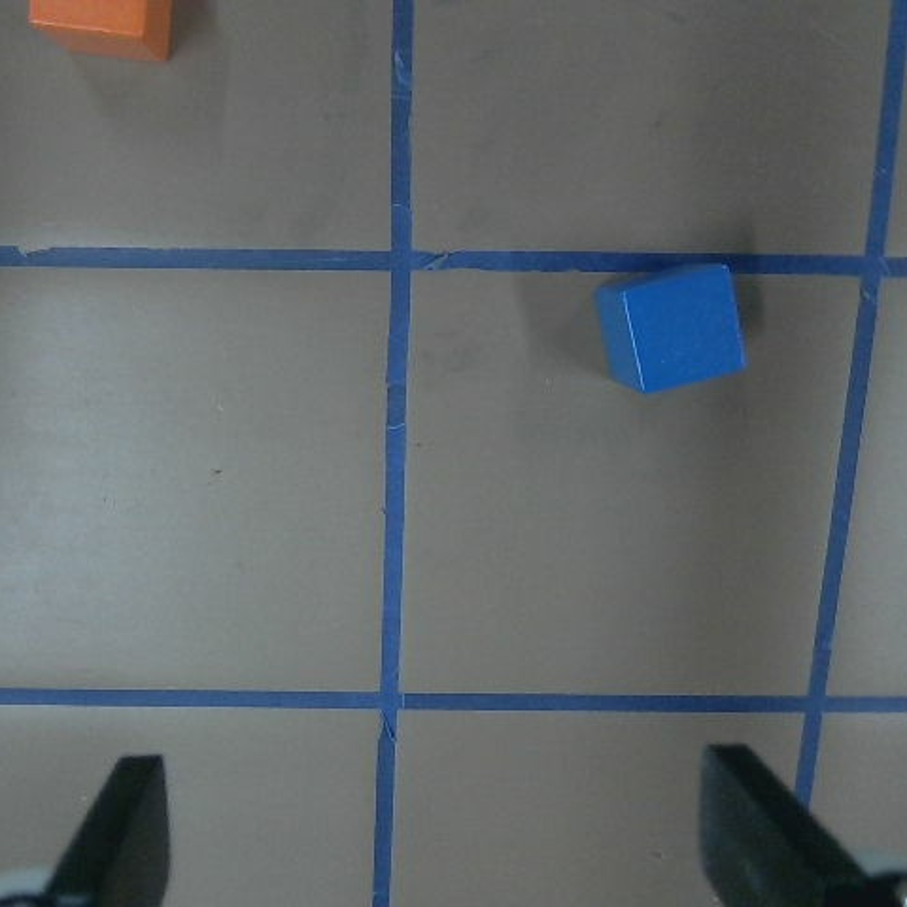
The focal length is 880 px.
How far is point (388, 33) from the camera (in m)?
0.420
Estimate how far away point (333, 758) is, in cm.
49.7
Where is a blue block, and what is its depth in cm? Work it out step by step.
Location: (671, 329)
Endpoints: (605, 342), (737, 316)
Size in the image = √((737 − 605)² + (342 − 316)²) = 135 px
True size ≈ 6.1 cm
Distance = focal length × true size ÷ size in the image = 880 × 6.1 ÷ 135 = 39.8 cm
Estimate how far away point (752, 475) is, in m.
0.464
